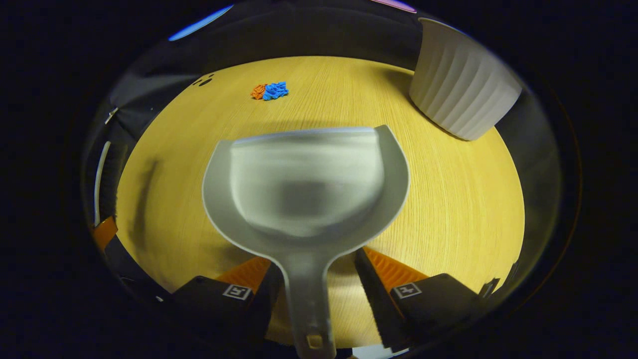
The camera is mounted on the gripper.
* **real distance pixel (326, 97) to pixel (445, 206):** 249 mm
* **real distance pixel (359, 129) to pixel (295, 175):** 95 mm
* **real distance pixel (338, 167) to pixel (322, 140):** 40 mm
* **far object pixel (326, 97) vs pixel (359, 129):** Pixel (326, 97)
* **pixel (295, 175) depth from viewpoint:** 164 mm
* **pixel (338, 167) z-depth:** 165 mm
